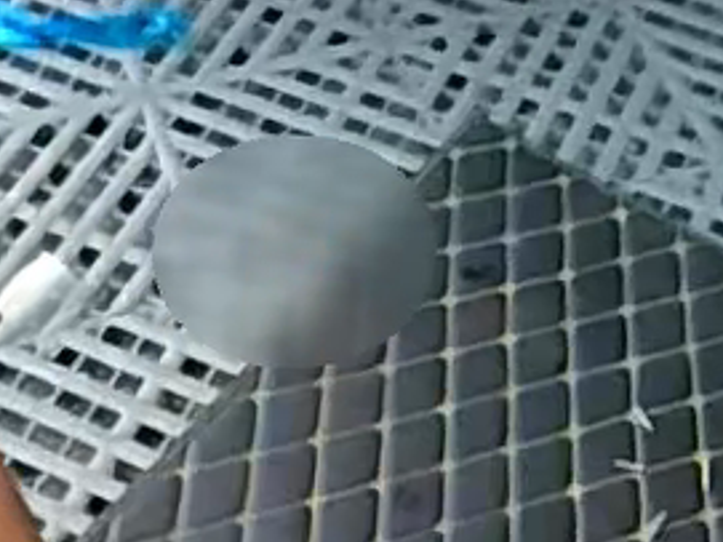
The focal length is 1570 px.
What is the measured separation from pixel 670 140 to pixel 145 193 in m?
0.408

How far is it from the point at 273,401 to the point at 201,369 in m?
0.058

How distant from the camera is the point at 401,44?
1280 millimetres

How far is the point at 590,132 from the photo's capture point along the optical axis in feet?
4.002

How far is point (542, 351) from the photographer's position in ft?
3.530

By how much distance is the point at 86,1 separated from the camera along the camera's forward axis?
51.38 inches

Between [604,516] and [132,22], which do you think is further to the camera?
[132,22]

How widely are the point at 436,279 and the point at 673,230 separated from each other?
0.610 feet

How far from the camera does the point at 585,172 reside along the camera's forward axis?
118.3 cm

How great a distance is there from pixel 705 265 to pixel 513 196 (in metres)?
0.148

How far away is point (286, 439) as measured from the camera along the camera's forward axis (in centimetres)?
102.2

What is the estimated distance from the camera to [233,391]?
1.049m

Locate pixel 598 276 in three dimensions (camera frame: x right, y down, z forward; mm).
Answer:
(169, 4, 1119)

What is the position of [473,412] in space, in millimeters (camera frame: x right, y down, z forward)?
(74, 94, 1038)

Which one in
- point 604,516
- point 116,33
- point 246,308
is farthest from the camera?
point 116,33

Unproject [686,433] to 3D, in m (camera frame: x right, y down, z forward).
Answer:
(0.215, 0.107, 1.035)

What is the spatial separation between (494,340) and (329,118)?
256mm

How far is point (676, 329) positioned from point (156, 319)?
1.185 ft

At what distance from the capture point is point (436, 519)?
0.991 metres

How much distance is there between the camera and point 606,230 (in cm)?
115.3

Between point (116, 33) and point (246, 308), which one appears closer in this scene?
point (246, 308)

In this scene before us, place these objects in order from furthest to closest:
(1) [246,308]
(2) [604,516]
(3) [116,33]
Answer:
(3) [116,33], (1) [246,308], (2) [604,516]

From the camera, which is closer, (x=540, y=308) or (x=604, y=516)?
(x=604, y=516)
